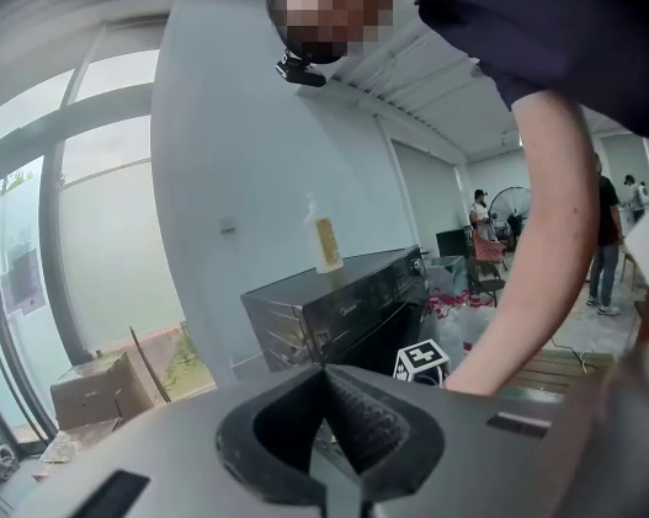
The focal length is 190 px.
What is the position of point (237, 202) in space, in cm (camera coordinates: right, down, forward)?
(-55.6, -36.9, 110.5)

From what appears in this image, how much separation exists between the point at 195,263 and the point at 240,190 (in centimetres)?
55.2

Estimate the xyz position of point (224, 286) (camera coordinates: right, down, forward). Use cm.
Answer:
(-58.9, 15.5, 100.6)

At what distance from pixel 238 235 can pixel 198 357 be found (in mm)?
759

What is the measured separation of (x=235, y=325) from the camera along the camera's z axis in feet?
3.317

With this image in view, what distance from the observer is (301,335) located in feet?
1.305

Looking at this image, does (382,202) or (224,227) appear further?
(382,202)

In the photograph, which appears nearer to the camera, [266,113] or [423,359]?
[423,359]

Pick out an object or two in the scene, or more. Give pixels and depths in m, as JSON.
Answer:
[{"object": "bottle", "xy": [324, 239], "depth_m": 0.696}]

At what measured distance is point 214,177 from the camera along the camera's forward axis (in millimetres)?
1022

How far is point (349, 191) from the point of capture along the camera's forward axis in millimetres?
1773

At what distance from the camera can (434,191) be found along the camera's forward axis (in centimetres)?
353.2

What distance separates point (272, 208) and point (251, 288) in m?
0.568

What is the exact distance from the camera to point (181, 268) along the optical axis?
34.07 inches

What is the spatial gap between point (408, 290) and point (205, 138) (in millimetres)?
1459

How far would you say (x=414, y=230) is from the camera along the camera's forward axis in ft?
8.099

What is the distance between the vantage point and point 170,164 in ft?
2.801

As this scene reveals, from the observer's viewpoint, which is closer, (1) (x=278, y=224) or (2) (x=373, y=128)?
(1) (x=278, y=224)
